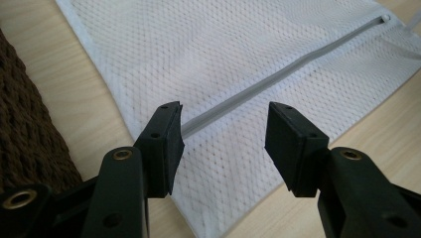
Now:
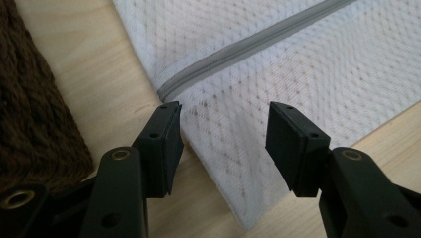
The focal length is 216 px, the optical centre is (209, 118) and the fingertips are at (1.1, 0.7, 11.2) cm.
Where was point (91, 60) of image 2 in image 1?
[94, 134]
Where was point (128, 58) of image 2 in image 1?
[121, 130]
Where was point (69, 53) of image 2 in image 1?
[77, 129]
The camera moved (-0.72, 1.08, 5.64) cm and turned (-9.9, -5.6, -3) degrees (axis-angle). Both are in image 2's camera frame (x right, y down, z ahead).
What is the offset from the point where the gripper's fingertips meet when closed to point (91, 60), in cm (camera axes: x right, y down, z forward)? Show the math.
Match in image 1: (94, 134)
Lens distortion: small
Without the rotation = (94, 134) rotated by (9.9, 5.6, 3) degrees = (120, 91)
Disparity in y = 91 − 60 = 31 px
Pixels from centre = 91 − 118 = -27 px
Depth = (focal length × move down − pixels from centre × move ahead) / disparity = (216 × 1.08 − (-27) × 5.64) / 31 = (233.28 − (-152.28)) / 31 = 385.56 / 31 = 12.4 cm
Right of the camera = (x − centre x) × depth / focal length = (91 − 209) × 12.4 / 216 = -6.8 cm
Down from the camera = (y − centre y) × depth / focal length = (60 − 118) × 12.4 / 216 = -3.3 cm
Offset = (right, down, depth) − fingertips = (-6.8, -3.3, 12.4) − (1.1, 0.7, 11.2) = (-7.9, -4.0, 1.2) cm
Would closing now pinch that exact spot? no
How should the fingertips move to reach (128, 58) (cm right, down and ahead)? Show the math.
Match in image 1: (121, 130)
Lens distortion: small
Without the rotation = (121, 130) rotated by (9.9, 5.6, 3) degrees = (145, 89)
Disparity in y = 89 − 58 = 31 px
Pixels from centre = 89 − 118 = -29 px
Depth = (focal length × move down − pixels from centre × move ahead) / disparity = (216 × 1.08 − (-29) × 5.64) / 31 = (233.28 − (-163.56)) / 31 = 396.84 / 31 = 12.8 cm
Right of the camera = (x − centre x) × depth / focal length = (128 − 209) × 12.8 / 216 = -4.8 cm
Down from the camera = (y − centre y) × depth / focal length = (58 − 118) × 12.8 / 216 = -3.6 cm
Offset = (right, down, depth) − fingertips = (-4.8, -3.6, 12.8) − (1.1, 0.7, 11.2) = (-5.9, -4.3, 1.6) cm
Would closing now pinch that exact spot? no
